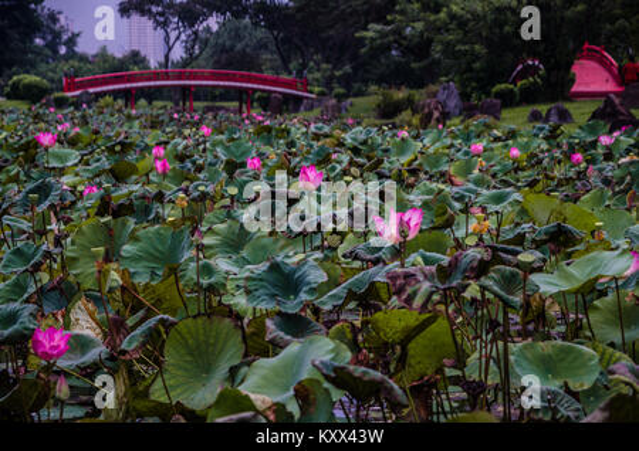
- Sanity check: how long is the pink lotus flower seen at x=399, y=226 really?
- 0.20 m
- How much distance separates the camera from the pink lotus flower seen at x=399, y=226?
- 4.01 m
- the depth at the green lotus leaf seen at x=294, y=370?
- 3.91 m
